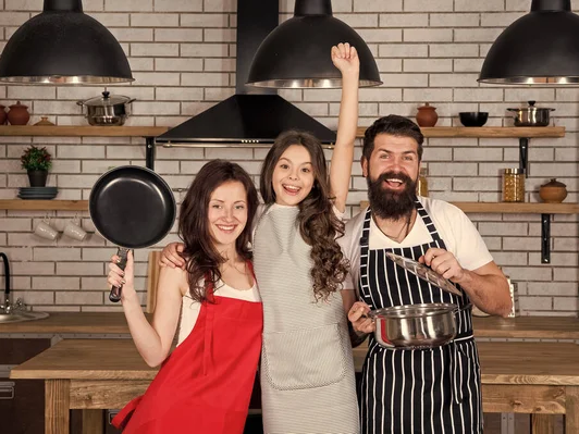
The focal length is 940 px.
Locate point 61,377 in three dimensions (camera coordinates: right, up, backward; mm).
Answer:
(-931, -658, -3824)

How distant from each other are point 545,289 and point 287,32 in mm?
3374

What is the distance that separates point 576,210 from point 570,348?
5.36 feet

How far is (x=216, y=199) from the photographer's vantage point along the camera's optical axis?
285 cm

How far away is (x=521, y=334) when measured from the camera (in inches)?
215

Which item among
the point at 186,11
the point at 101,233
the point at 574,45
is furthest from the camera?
the point at 186,11

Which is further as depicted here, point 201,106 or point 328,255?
point 201,106

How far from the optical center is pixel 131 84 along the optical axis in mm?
6155

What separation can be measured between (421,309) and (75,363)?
1.79 metres

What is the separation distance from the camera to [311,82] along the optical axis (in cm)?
348

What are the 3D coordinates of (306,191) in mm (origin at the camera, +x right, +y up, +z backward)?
(52, 77, -2873)

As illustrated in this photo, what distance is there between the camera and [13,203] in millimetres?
5840

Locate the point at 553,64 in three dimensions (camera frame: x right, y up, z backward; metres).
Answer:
(0.93, 0.54, -3.31)

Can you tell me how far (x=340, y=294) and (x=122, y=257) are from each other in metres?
0.75

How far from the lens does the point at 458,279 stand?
283cm

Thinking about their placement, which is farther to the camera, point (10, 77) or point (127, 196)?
point (10, 77)

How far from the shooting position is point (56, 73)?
133 inches

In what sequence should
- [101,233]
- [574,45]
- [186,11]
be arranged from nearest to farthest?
[101,233] → [574,45] → [186,11]

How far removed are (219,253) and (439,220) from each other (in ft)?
2.47

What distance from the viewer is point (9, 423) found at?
18.2 ft

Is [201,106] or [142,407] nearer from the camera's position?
[142,407]

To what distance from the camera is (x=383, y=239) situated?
3111 mm

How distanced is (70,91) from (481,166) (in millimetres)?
2740
